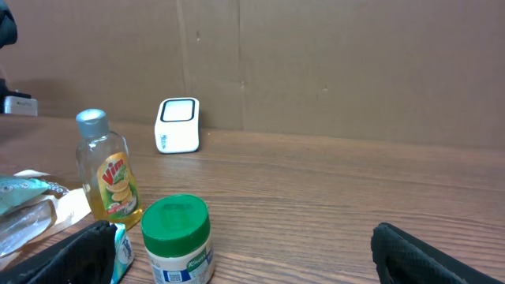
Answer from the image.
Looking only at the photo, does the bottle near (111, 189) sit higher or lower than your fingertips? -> higher
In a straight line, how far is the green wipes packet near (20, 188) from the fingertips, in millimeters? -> 382 mm
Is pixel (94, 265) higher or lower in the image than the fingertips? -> lower
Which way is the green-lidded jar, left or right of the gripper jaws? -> left
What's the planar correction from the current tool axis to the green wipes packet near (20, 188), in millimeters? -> left: 301 mm; down: 123 mm
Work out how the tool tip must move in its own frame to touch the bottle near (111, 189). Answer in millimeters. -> left: 173 mm; down: 114 mm; forward: 188 mm
